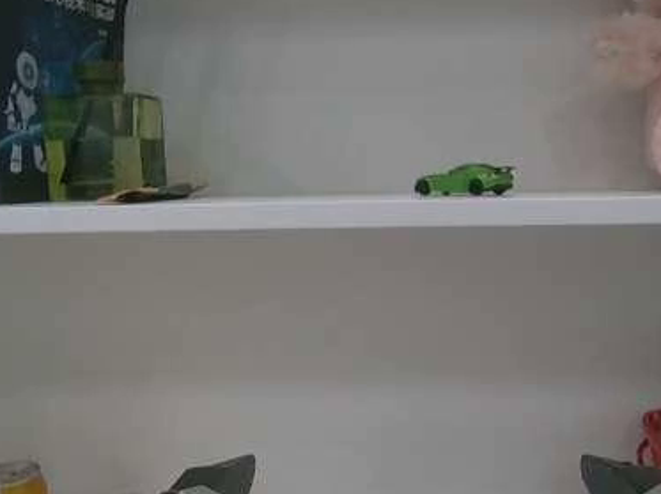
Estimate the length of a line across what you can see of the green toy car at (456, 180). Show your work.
Physical size ≈ 7.6 cm
Endpoints: (419, 180), (513, 180)
Size in the image = 513 - 419 = 94 px
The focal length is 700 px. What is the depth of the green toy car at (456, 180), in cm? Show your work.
Depth = focal length · physical size / size in the image = 700 · 7.6 / 94 = 56.6 cm
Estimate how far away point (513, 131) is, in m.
0.69
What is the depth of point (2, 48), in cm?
53.6
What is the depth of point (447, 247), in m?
0.71
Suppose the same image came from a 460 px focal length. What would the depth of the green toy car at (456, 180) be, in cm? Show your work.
Depth = focal length · physical size / size in the image = 460 · 7.6 / 94 = 37.2 cm
